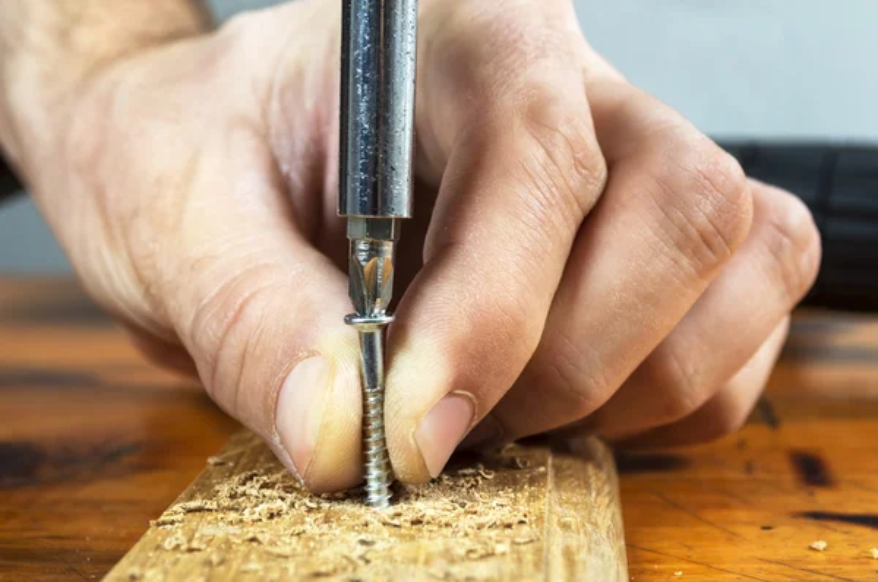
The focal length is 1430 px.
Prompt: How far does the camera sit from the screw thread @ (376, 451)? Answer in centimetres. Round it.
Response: Around 22 cm

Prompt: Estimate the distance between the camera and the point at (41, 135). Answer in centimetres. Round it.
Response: Around 32 cm

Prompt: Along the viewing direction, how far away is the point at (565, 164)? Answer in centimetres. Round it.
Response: Around 24 cm

